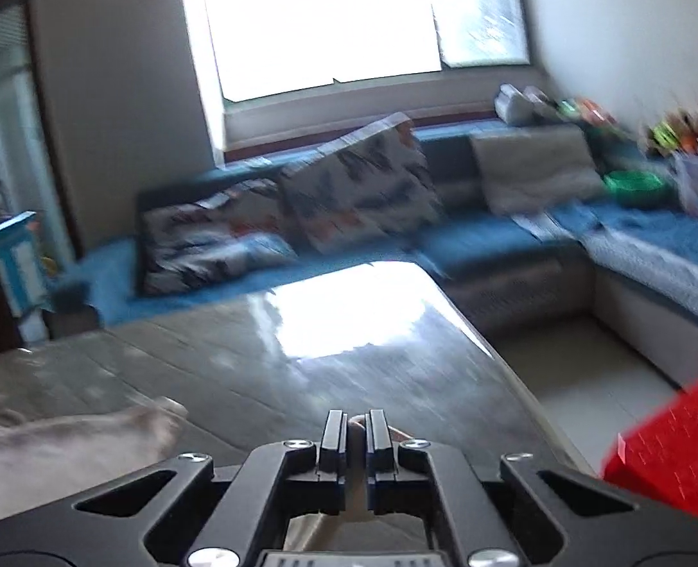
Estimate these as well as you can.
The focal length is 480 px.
Input: Which of pixel (x=558, y=141) and pixel (x=572, y=334) is at the greater distance from the camera? Use a full sentence.
Output: Comparing how far pixel (x=558, y=141) and pixel (x=572, y=334) are from the camera, the farther is pixel (x=558, y=141).
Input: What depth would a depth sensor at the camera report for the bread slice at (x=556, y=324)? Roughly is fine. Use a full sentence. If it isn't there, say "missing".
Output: missing
Input: Give a pixel on the table, and its distance along the optical axis in metres. If it isn't there, say "missing".
Output: (x=238, y=376), 0.5 m
